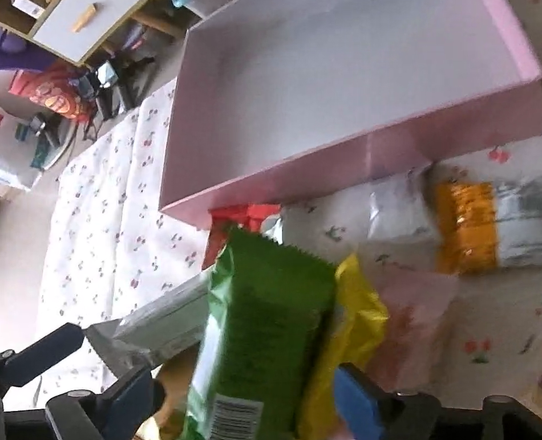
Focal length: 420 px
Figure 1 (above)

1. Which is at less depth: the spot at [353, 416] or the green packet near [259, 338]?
The spot at [353, 416].
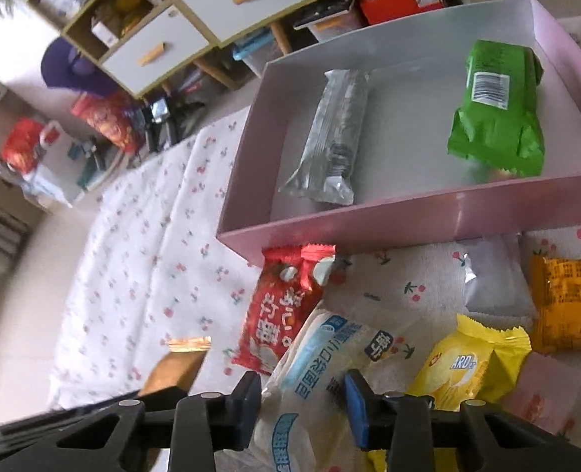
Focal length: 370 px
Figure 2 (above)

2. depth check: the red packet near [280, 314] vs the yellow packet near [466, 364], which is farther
The red packet.
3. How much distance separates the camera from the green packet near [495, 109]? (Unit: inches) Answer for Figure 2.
6.7 inches.
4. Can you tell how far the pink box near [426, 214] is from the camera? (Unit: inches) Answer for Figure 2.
7.0 inches.
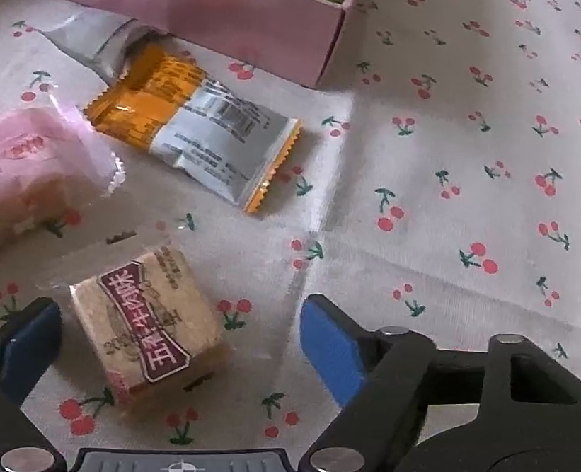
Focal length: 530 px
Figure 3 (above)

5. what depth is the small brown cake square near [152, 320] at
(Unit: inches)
5.4 inches.
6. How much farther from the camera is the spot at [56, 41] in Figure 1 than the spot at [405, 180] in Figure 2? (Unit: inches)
35.0 inches.
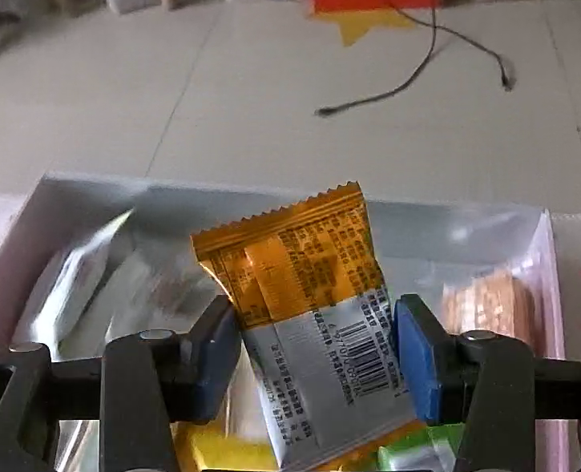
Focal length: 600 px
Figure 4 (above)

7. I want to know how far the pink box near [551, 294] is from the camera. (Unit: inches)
8.6 inches.
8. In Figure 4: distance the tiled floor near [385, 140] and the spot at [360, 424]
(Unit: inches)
26.5 inches.
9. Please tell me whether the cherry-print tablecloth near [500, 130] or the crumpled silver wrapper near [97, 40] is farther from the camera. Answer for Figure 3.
The cherry-print tablecloth.
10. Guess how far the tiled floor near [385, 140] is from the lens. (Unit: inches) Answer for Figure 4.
30.5 inches.
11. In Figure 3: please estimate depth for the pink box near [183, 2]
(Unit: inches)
8.0 inches.
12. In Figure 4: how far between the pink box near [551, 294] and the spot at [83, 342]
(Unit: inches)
7.5 inches.
